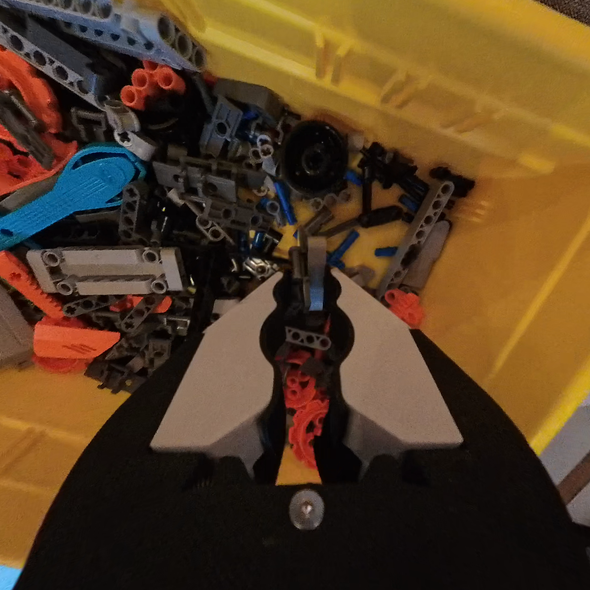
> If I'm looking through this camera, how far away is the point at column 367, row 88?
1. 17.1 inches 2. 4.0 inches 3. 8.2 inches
2.
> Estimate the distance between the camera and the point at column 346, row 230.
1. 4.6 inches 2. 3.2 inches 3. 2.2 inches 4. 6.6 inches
4.
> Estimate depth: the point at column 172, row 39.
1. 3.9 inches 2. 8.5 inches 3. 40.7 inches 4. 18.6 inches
1.
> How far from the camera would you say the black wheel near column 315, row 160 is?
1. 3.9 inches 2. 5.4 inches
2.
